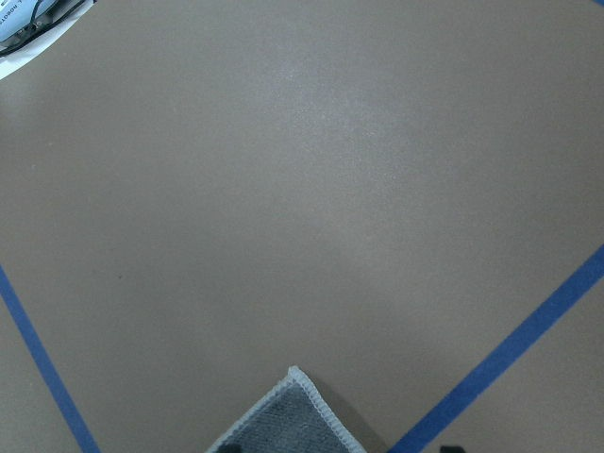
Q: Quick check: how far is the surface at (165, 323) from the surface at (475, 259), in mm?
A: 183 millimeters.
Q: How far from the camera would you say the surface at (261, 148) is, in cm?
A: 28.1 centimeters.
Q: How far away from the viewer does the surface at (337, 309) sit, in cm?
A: 24.0 centimeters.
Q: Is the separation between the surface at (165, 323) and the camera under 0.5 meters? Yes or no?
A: Yes.
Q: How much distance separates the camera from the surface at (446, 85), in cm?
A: 25.9 centimeters.
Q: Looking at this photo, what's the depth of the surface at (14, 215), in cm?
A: 32.4 centimeters.
